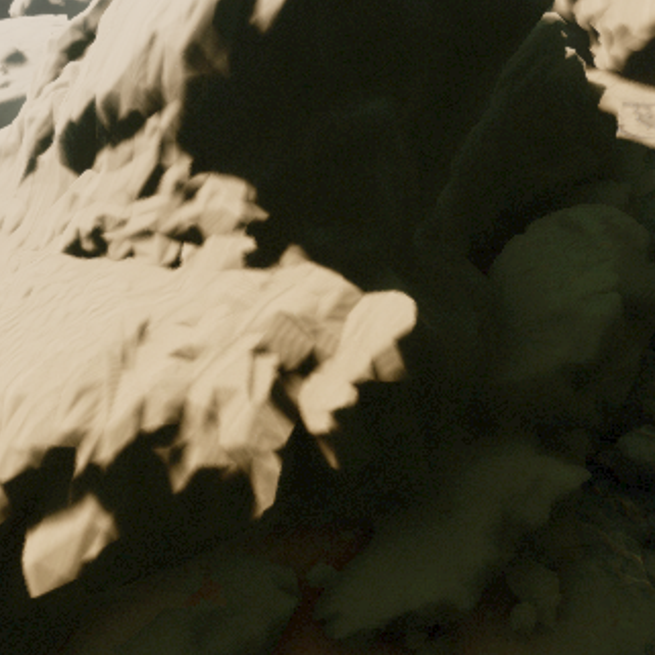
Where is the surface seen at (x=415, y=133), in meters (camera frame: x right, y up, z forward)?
(1.66, 3.90, 14.17)

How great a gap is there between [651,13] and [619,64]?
2.65 m

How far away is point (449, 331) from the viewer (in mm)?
11984

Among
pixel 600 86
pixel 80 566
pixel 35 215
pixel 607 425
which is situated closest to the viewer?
pixel 80 566

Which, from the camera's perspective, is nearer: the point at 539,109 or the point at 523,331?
the point at 523,331

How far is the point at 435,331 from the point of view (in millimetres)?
11172

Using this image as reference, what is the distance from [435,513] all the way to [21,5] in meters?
67.0

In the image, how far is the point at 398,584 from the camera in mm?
11493

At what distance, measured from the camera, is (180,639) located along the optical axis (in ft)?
37.4

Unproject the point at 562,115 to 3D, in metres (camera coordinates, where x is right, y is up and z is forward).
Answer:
(6.64, 6.13, 21.22)

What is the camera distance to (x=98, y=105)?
14.6 m

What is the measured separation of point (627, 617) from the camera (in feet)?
36.9

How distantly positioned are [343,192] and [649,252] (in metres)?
8.39

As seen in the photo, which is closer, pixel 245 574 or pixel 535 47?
pixel 245 574

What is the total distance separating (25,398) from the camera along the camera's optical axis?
11092 millimetres

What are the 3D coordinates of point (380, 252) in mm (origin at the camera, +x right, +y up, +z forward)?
(849, 1297, 12057)

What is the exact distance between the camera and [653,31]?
26602mm

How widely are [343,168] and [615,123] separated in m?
15.5

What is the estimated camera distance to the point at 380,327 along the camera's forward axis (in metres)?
10.9

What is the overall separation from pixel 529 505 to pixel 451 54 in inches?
340

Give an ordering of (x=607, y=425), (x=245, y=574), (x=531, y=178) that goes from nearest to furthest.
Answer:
(x=245, y=574)
(x=607, y=425)
(x=531, y=178)

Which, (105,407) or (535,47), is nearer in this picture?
(105,407)

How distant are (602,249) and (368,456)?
9080 mm
